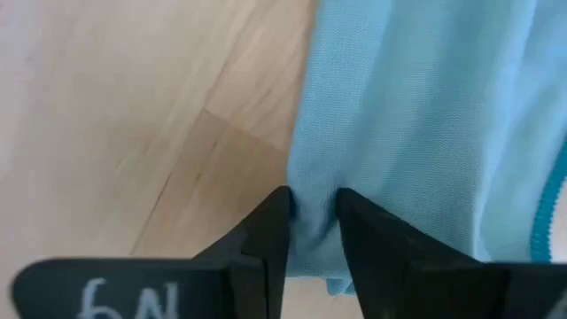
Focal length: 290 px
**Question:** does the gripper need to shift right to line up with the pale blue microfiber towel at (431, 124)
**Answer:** yes

